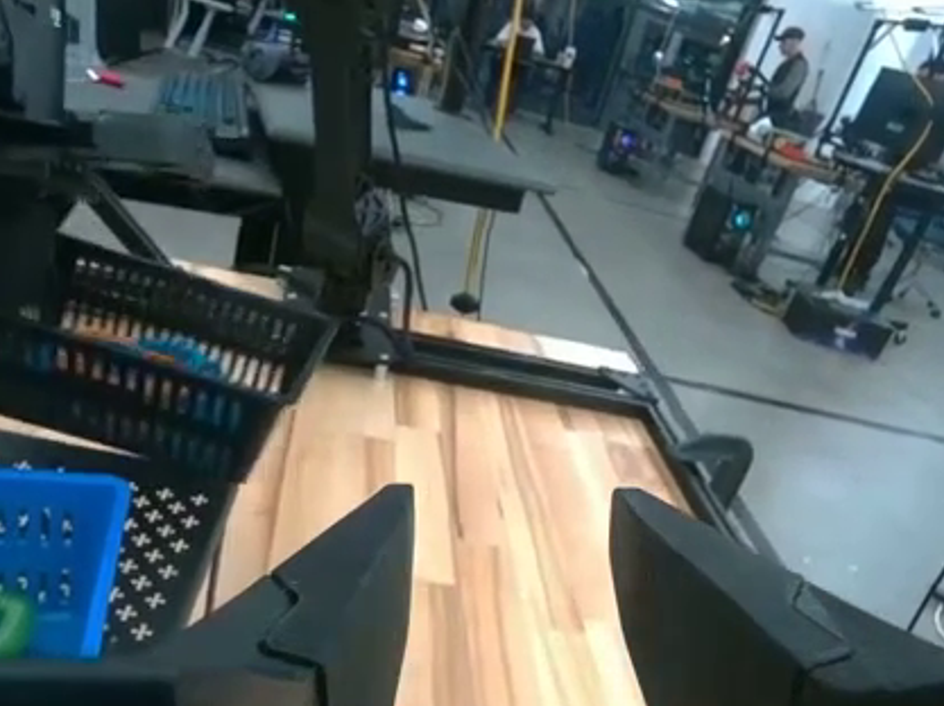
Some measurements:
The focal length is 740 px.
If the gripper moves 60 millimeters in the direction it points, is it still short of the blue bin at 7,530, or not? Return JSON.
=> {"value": true}
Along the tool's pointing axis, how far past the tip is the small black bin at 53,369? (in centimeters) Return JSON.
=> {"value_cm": 22.2}
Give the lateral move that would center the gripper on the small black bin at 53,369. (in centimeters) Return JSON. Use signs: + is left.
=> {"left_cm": 19.7}
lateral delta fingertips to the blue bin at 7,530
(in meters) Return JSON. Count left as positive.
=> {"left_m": 0.167}
